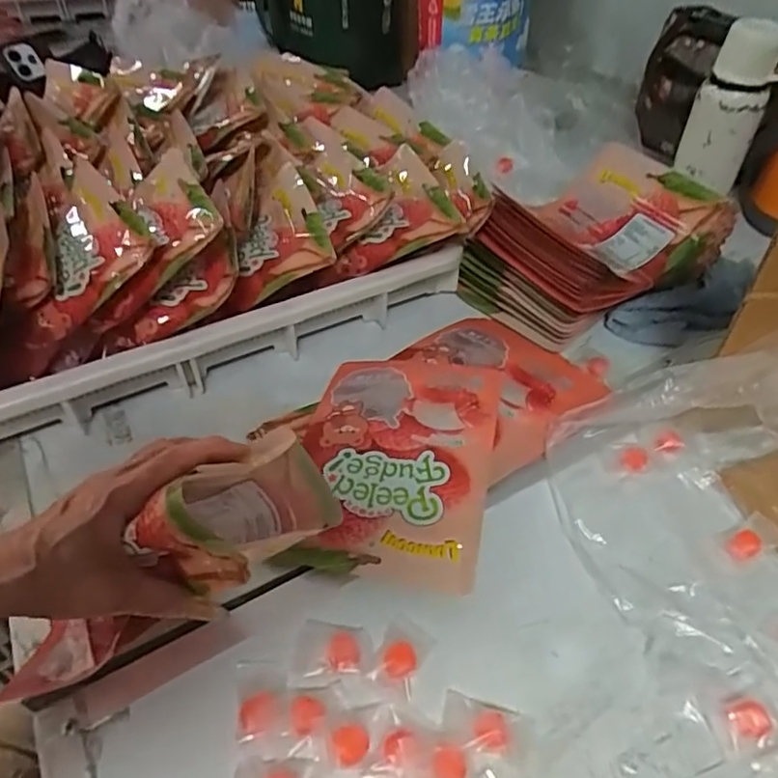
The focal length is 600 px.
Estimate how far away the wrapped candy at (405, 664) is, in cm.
38.6
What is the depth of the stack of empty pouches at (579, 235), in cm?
62.4
